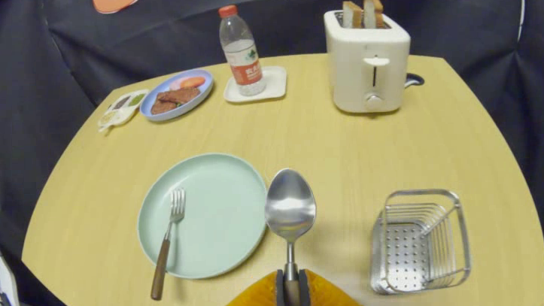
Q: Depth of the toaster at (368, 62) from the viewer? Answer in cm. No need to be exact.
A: About 31 cm from the camera.
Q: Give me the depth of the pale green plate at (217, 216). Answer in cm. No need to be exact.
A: I'd say 32 cm.
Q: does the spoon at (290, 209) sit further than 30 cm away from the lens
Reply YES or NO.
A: NO.
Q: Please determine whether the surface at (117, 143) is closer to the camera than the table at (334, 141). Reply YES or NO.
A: NO.
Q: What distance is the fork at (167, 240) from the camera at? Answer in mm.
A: Approximately 275 mm.
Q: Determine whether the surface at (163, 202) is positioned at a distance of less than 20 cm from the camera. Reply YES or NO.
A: NO.
